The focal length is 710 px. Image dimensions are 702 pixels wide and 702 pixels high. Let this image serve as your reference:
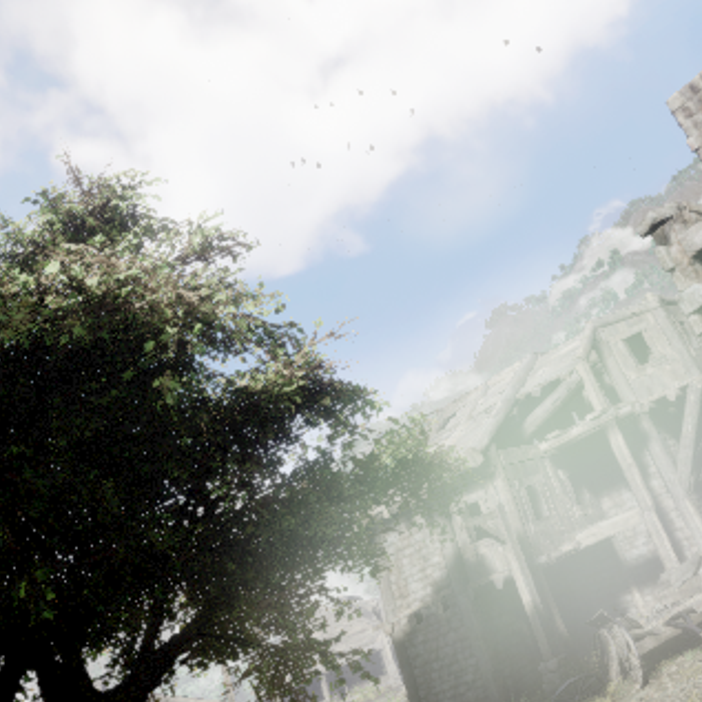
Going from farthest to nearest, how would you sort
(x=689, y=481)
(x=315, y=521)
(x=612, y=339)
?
(x=612, y=339) → (x=689, y=481) → (x=315, y=521)

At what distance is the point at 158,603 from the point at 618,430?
566 inches

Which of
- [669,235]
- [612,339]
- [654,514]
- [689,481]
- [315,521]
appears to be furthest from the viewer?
[612,339]

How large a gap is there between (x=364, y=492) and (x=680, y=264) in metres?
6.26

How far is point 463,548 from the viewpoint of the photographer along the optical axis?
20096 mm

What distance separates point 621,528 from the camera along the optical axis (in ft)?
63.2

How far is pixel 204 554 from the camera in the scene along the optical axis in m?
9.01

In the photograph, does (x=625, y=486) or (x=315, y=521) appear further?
(x=625, y=486)

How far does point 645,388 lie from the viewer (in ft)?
69.3

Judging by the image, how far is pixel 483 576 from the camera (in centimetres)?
1968

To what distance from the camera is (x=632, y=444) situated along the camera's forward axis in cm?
2135

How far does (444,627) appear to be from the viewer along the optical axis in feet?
66.8

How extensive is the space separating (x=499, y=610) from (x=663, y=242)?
12.8 metres

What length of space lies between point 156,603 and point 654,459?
52.0ft

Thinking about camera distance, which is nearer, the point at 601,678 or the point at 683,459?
the point at 601,678

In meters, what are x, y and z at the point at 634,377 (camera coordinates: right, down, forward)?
(8.96, 0.84, 21.31)

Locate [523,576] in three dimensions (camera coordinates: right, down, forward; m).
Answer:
(4.27, 5.32, 17.36)

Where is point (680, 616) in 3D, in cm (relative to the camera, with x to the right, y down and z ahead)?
(647, 513, 1361)

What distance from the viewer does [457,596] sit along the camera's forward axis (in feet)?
65.4

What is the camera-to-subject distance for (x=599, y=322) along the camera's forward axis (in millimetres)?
22159

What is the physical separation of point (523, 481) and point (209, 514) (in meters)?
11.6

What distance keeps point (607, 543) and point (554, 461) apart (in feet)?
10.3

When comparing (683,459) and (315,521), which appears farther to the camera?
(683,459)
